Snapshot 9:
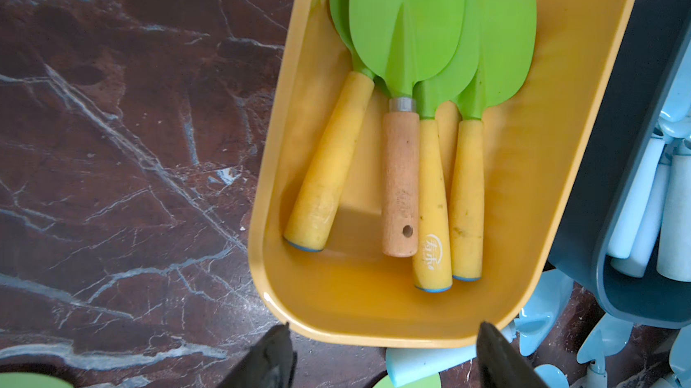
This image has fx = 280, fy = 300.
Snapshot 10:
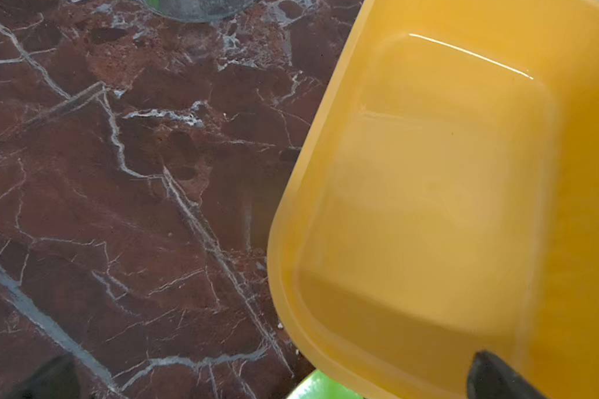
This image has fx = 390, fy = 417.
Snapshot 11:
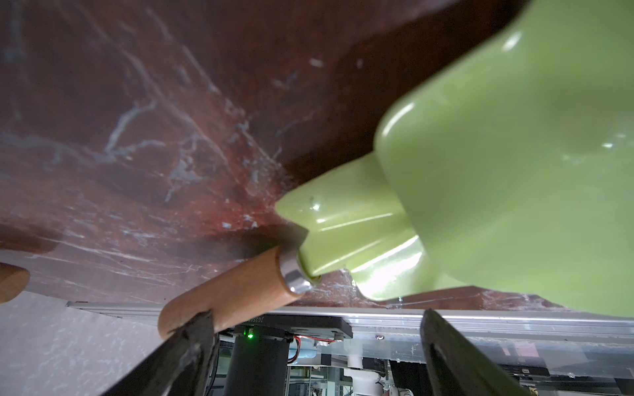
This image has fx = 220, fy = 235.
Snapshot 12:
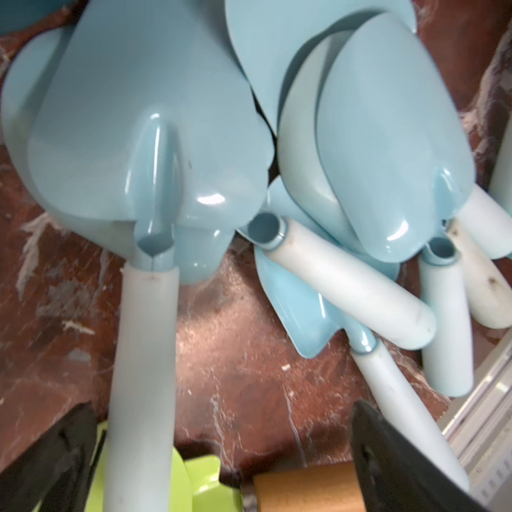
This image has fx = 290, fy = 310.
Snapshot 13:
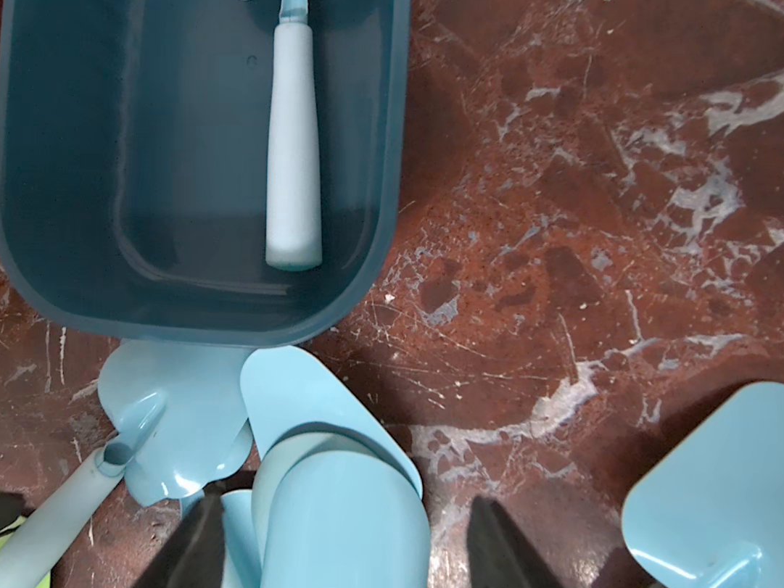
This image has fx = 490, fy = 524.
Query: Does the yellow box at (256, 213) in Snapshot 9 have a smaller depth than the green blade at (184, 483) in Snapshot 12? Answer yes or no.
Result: yes
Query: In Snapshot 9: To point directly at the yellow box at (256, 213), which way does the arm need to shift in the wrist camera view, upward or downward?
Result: up
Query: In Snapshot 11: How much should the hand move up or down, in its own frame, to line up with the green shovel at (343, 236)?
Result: 0.04 meters up
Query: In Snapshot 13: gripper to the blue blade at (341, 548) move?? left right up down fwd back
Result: 0.00 meters to the left, then 0.11 meters down, then 0.07 meters forward
